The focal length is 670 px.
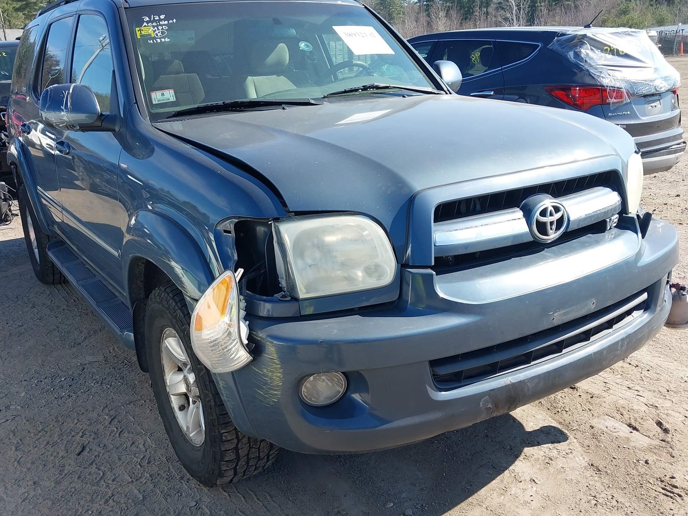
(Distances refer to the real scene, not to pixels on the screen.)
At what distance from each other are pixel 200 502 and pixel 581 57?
18.7 ft

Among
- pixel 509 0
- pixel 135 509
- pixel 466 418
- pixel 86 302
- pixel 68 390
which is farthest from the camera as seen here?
pixel 509 0

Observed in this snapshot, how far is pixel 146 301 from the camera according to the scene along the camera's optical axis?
295 cm

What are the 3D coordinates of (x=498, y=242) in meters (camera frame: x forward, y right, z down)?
(2.30, 0.53, -0.05)

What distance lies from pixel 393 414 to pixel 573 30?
600cm

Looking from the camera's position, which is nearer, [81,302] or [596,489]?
[596,489]

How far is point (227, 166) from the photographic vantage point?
7.61ft

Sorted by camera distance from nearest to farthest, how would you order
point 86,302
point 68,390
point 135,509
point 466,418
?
point 466,418 → point 135,509 → point 68,390 → point 86,302

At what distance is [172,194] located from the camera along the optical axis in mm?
2474

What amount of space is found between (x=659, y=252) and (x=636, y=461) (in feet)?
2.90

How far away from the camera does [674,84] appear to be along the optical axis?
6759 millimetres

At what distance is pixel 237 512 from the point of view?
2.62m

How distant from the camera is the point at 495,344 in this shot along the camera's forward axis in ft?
7.31

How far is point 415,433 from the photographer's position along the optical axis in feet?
7.14

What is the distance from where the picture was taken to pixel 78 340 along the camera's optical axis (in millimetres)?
4312

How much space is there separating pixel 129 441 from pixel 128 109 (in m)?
1.56

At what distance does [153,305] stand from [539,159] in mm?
1590

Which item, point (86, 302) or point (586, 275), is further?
point (86, 302)

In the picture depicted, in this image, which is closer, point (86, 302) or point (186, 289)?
point (186, 289)

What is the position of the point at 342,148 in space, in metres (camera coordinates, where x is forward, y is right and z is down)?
(2.42, -0.01, -0.40)

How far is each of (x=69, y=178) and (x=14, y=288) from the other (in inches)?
81.6

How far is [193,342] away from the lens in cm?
208

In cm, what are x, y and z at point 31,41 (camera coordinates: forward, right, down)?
(510, -244, -169)
